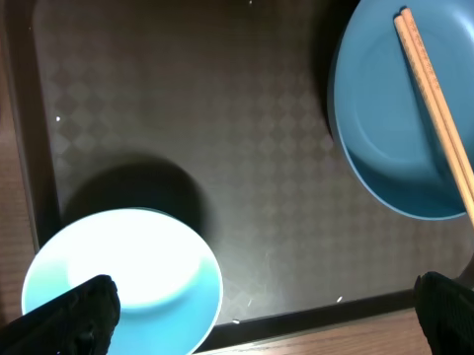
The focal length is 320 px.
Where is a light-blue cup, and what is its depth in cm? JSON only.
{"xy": [130, 245], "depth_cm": 24.0}
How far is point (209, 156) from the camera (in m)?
0.248
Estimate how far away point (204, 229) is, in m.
0.257
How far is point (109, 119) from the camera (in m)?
0.225
